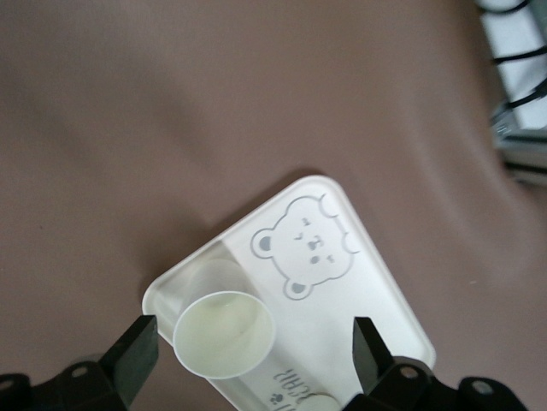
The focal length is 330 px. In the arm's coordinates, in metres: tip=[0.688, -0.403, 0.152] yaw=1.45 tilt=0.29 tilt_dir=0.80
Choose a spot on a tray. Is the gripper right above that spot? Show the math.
Tray: pixel (308, 256)
Going straight down, the gripper lands at: (226, 235)
Gap right in the image ≈ 0.082 m
Gap up in the image ≈ -0.032 m
Image right, in the arm's axes = (cos(yaw), sin(yaw)) = (cos(1.45), sin(1.45)) = (0.121, 0.993)
Image up, in the arm's axes = (-sin(yaw), cos(yaw)) = (-0.993, 0.121)
Move = gap right * image right + gap up * image up = 0.082 * (0.121, 0.993) + (-0.032) * (-0.993, 0.121) = (0.042, 0.078) m
Goal = tip + move = (0.688, -0.403) + (0.042, 0.078) = (0.730, -0.325) m
Length of the move = sqrt(0.042^2 + 0.078^2) = 0.089 m
Lined up (within 0.02 m)? 0.089 >= 0.02, so no
